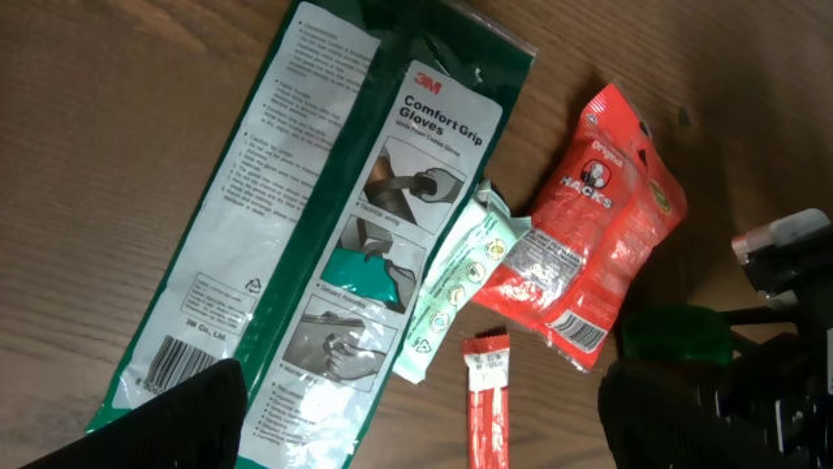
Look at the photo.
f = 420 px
(1) Give the coordinates of the green glove pack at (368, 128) relative to where the fingertips meet when the gripper is closed, in mm, camera axes x right, y down, z forward.
Solution: (-27, -92, 136)
